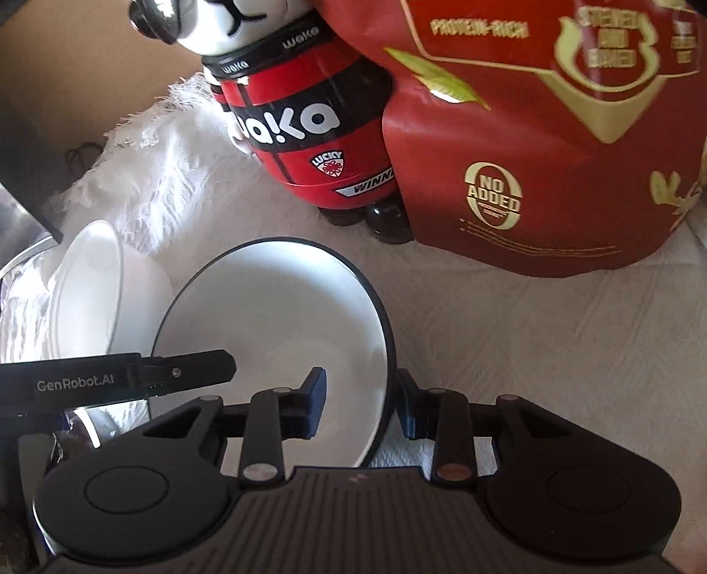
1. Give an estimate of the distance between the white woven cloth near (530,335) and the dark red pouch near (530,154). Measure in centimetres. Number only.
11.1
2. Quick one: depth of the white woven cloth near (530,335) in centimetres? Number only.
17.2
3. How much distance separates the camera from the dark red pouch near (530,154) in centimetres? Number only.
9.6
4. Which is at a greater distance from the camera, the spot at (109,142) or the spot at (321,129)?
spot at (109,142)
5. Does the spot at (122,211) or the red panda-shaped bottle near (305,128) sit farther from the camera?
spot at (122,211)
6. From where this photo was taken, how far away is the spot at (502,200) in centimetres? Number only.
12.8
